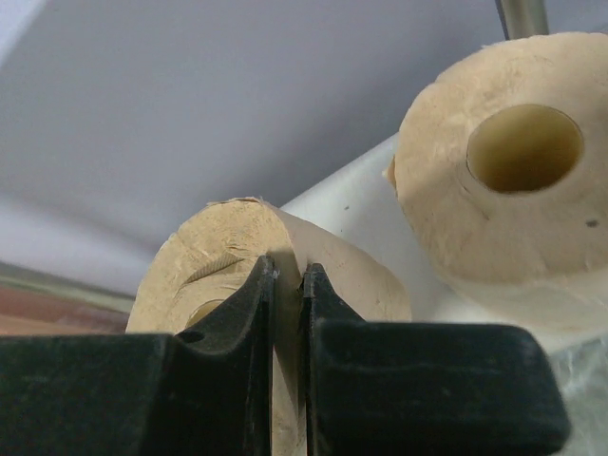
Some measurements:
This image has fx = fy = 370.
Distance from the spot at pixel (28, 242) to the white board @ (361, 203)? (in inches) 13.3 in
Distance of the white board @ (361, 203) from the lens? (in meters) 0.321 m
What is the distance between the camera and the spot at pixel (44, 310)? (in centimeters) 47.2 cm
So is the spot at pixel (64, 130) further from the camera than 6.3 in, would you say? yes
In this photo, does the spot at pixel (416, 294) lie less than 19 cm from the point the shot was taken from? no
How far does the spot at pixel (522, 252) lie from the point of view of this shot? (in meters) 0.132 m
